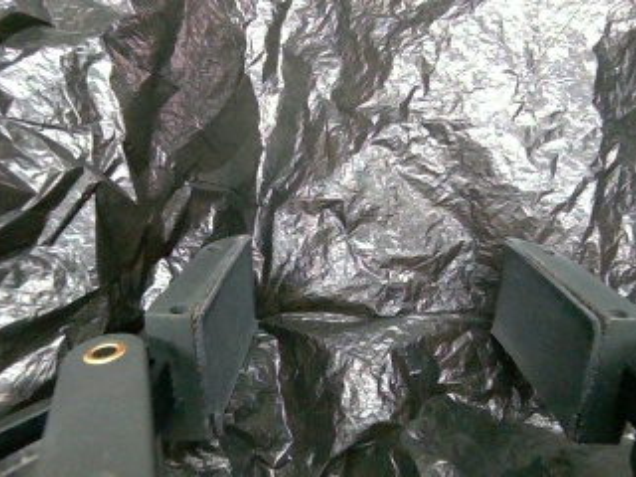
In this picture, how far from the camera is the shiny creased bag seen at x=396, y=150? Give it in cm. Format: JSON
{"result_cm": 10.2}
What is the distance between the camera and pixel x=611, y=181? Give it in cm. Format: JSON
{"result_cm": 9.8}
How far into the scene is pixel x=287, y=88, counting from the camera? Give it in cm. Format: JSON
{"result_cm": 10.9}
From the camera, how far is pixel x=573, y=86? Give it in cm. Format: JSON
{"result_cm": 10.5}
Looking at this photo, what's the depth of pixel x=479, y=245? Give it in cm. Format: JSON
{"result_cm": 10.0}
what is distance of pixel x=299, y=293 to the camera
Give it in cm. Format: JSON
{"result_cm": 10.1}
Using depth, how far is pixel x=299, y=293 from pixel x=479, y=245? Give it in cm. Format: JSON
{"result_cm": 4.4}
